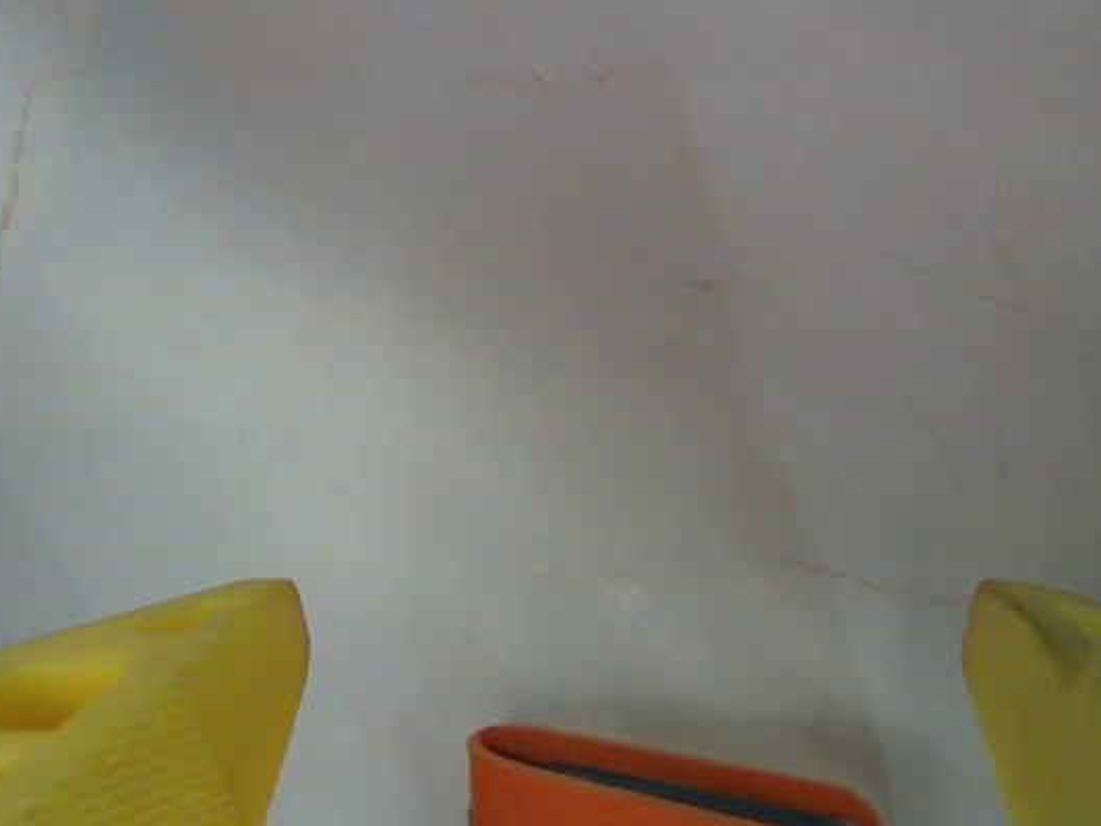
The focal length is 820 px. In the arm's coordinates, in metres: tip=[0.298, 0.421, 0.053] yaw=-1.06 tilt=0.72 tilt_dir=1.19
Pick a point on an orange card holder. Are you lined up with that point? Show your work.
Orange card holder: at (673, 798)
Spot straight below the gripper: (756, 558)
Gap right in the image ≈ -0.009 m
Gap up in the image ≈ -0.034 m
Image right, in the arm's axes = (cos(yaw), sin(yaw)) = (cos(-1.06), sin(-1.06)) = (0.489, -0.872)
Image up, in the arm's axes = (-sin(yaw), cos(yaw)) = (0.872, 0.489)
Move = gap right × image right + gap up × image up = -0.009 × (0.489, -0.872) + (-0.034) × (0.872, 0.489) = (-0.034, -0.009) m
New position = tip + move = (0.298, 0.421) + (-0.034, -0.009) = (0.264, 0.412) m
Length of the move = √((-0.034)² + (-0.009)²) = 0.035 m
Lined up (within 0.02 m)? 0.035 ≥ 0.02, so no
